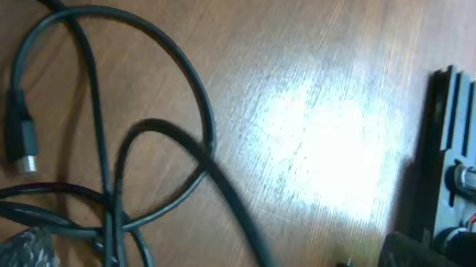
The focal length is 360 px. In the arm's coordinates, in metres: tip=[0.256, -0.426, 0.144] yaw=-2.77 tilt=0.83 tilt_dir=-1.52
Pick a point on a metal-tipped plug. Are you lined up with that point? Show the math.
Metal-tipped plug: pixel (21, 133)
Spot straight below the gripper: (145, 241)
Error right in the picture ≈ -0.080 m
Error up in the picture ≈ 0.059 m
Picture right, in the arm's axes = (cos(yaw), sin(yaw)) = (cos(-2.77), sin(-2.77)) = (-0.932, -0.363)
Picture up, in the arm's axes = (-sin(yaw), cos(yaw)) = (0.363, -0.932)
Move = error right * picture right + error up * picture up = -0.080 * (-0.932, -0.363) + 0.059 * (0.363, -0.932) = (0.096, -0.026) m
Target = tip + move = (0.256, -0.426) + (0.096, -0.026) = (0.352, -0.452) m
Length of the move = sqrt(0.096^2 + (-0.026)^2) = 0.099 m
Lined up (within 0.02 m)? 0.099 >= 0.02, so no
